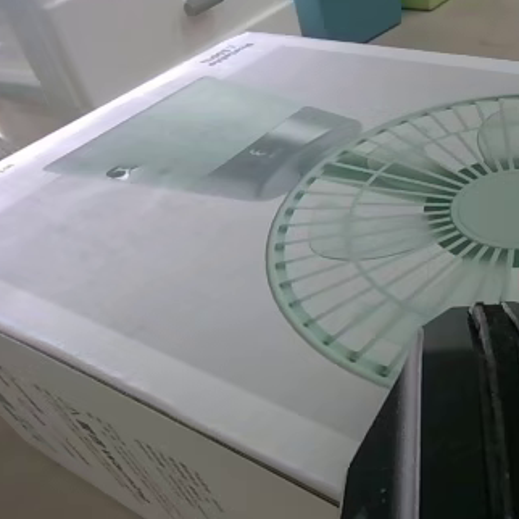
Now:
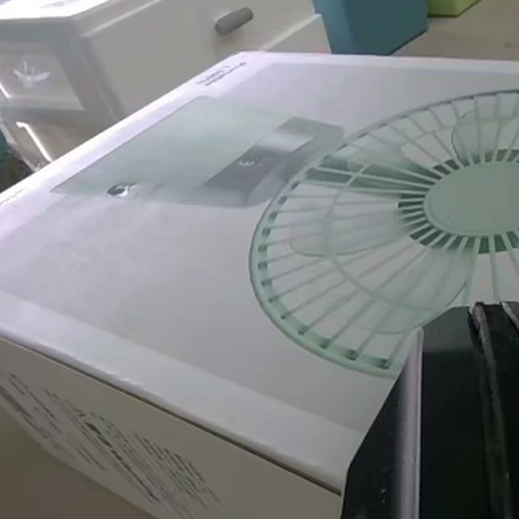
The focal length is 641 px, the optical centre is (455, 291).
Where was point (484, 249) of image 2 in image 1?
[518, 262]
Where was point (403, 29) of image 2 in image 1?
[377, 21]
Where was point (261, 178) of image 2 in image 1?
[275, 170]
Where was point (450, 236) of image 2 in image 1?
[481, 246]
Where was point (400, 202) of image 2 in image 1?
[426, 206]
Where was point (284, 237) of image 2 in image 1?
[302, 237]
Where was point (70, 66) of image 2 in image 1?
[33, 38]
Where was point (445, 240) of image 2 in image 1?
[476, 251]
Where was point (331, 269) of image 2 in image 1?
[360, 277]
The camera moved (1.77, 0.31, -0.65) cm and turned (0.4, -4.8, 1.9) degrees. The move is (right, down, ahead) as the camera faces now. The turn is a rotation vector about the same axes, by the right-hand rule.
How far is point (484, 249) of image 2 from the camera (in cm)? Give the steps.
Same point in image 1: (518, 262)
Lens distortion: small
With the camera's turn undone = (518, 262) rotated by (-0.4, 4.8, -1.9) degrees = (572, 263)
Disparity in x = 572 - 484 = 88 px
Pixels from centre = 572 - 455 = 117 px
Depth = (focal length * move right - pixels from centre * move ahead) / disparity = (641 * 1.77 - 117 * (-0.65)) / 88 = (1134.57 - (-76.05)) / 88 = 1210.62 / 88 = 13.8 cm
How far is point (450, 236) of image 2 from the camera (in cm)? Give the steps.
Same point in image 1: (481, 246)
Lens distortion: small
With the camera's turn undone = (481, 246) rotated by (-0.4, 4.8, -1.9) degrees = (534, 248)
Disparity in x = 534 - 450 = 84 px
Pixels from centre = 534 - 455 = 79 px
Depth = (focal length * move right - pixels from centre * move ahead) / disparity = (641 * 1.77 - 79 * (-0.65)) / 84 = (1134.57 - (-51.35)) / 84 = 1185.92 / 84 = 14.1 cm
